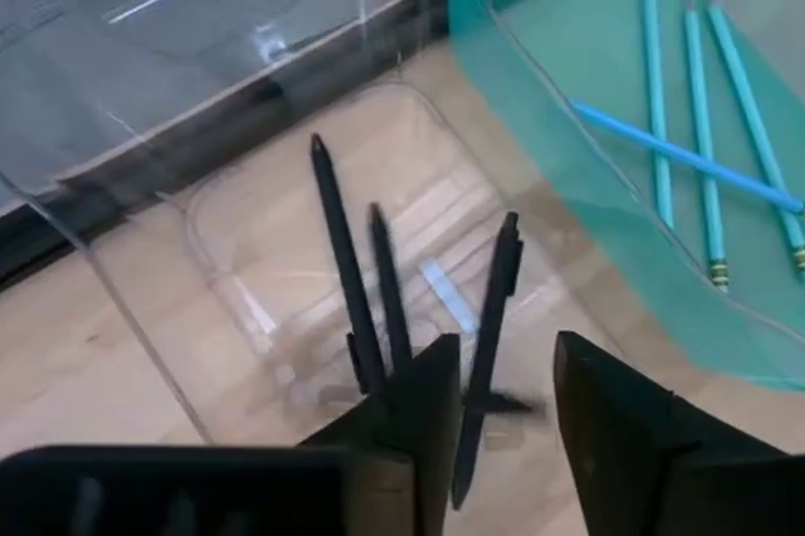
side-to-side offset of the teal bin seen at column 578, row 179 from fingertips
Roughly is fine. 0.05m right
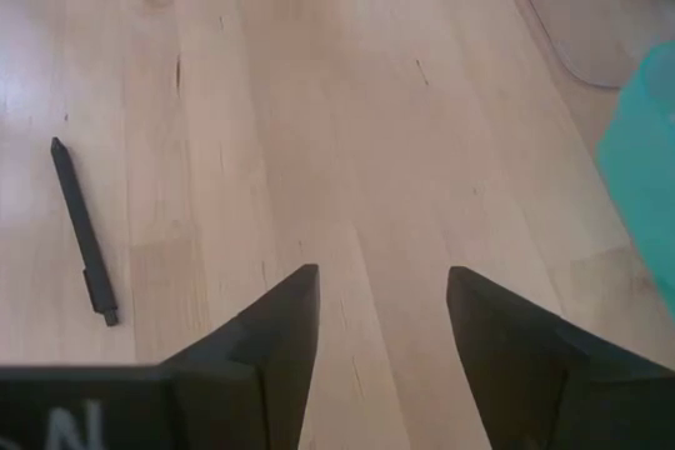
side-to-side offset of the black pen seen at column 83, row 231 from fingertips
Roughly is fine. 0.18m left
